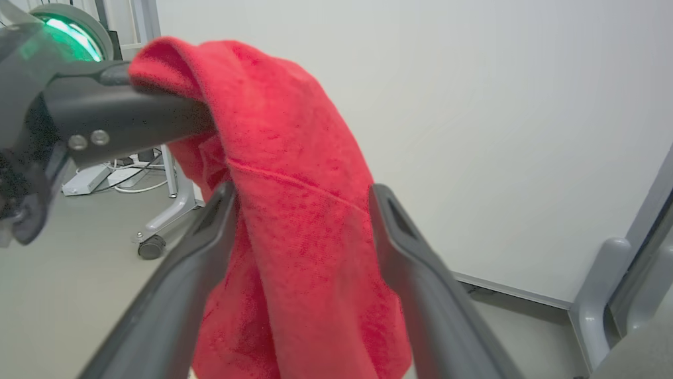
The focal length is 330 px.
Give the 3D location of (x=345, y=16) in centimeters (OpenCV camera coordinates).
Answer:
(1.5, -30.1, 55.4)

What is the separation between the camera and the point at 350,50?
57.7cm

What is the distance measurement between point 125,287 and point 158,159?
2.189 ft

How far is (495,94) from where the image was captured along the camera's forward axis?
21.11 inches

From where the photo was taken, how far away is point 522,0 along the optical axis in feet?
1.534

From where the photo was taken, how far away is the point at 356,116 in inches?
24.77

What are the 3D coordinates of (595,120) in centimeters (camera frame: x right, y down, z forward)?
(39.1, -10.5, 50.7)

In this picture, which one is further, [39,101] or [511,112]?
[511,112]

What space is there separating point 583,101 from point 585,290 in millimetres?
359

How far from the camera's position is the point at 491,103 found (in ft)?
1.781

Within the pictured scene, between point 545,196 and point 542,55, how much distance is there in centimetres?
23.7

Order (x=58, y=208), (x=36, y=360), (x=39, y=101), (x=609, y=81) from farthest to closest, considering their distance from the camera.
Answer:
1. (x=58, y=208)
2. (x=36, y=360)
3. (x=609, y=81)
4. (x=39, y=101)

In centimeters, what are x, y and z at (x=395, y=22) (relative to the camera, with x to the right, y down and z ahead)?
(9.8, -27.6, 53.3)

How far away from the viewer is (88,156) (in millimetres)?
80

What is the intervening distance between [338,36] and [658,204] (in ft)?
1.934

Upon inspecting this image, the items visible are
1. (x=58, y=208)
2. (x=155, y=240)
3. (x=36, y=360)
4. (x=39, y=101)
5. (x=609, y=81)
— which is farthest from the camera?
(x=58, y=208)

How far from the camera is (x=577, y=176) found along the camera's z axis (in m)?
0.553

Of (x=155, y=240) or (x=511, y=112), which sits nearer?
(x=511, y=112)

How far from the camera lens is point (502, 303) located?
0.757 metres

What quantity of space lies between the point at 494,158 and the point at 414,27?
26.1 centimetres

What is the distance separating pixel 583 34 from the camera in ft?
1.521

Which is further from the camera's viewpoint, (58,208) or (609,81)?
(58,208)

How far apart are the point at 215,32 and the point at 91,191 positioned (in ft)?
2.632
